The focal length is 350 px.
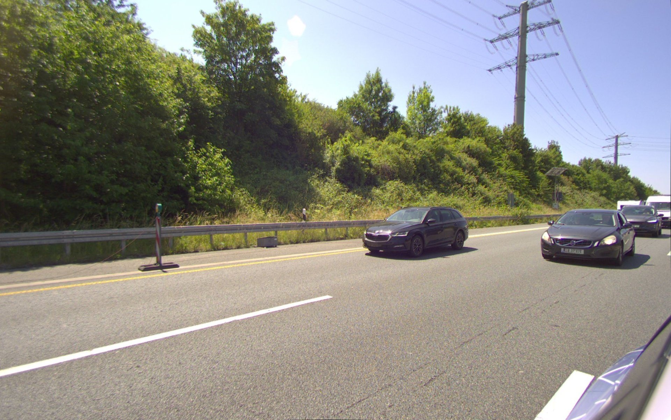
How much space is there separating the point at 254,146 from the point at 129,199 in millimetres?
9844

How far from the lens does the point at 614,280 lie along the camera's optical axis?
7084mm

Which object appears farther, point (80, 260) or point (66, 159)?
point (66, 159)

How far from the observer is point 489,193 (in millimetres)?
33351

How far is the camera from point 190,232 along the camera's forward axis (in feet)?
37.6

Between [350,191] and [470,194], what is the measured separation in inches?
626

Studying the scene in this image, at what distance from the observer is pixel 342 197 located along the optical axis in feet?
71.4

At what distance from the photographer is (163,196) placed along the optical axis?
1412 cm

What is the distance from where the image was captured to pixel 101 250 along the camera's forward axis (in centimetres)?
987

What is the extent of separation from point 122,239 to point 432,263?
889 centimetres

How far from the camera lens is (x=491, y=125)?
175 ft

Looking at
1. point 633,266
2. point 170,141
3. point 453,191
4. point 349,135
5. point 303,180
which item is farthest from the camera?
point 453,191

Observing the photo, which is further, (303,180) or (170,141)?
(303,180)

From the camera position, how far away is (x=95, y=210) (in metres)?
11.7

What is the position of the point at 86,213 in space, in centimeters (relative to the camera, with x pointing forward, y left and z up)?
(1228, 865, -26)

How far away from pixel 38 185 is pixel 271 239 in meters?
8.74

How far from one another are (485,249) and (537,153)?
57.7 m

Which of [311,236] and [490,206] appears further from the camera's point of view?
[490,206]

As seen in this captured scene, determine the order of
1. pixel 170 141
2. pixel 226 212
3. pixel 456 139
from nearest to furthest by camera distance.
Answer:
pixel 170 141 → pixel 226 212 → pixel 456 139

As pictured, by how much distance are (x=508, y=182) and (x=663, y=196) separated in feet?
41.7

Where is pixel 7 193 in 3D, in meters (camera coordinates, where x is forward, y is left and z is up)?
(10.27, 9.58, 0.36)

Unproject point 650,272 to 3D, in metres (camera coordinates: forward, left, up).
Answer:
(7.85, -7.23, -1.45)

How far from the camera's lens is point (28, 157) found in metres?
11.1
